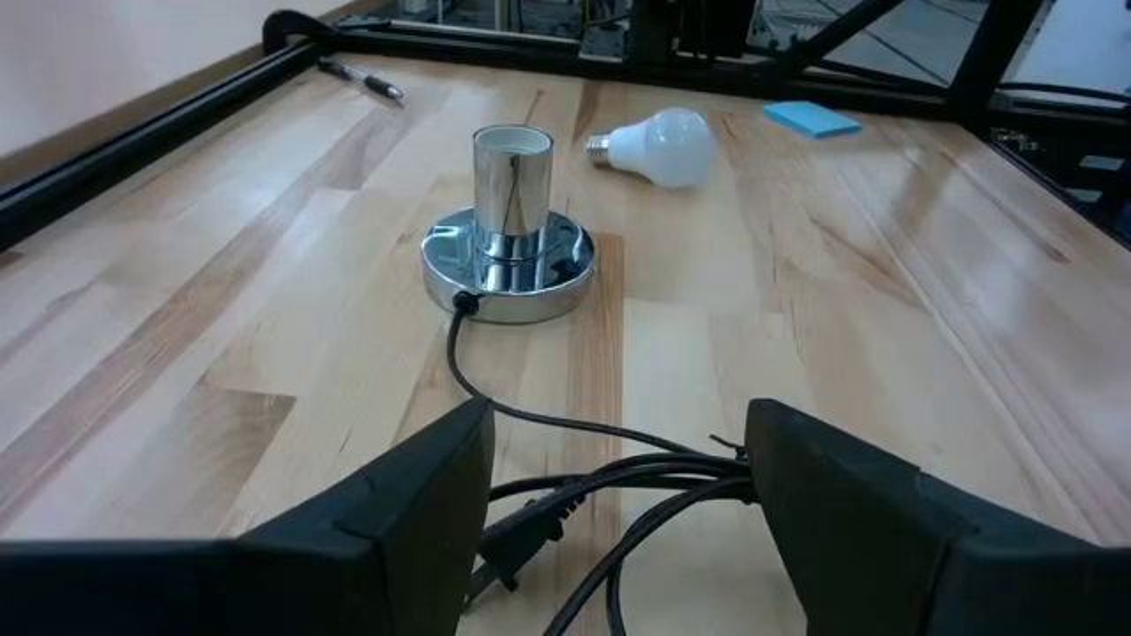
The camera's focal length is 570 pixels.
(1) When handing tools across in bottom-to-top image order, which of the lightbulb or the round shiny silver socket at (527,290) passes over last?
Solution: The lightbulb
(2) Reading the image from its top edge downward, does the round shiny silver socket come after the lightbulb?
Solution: Yes
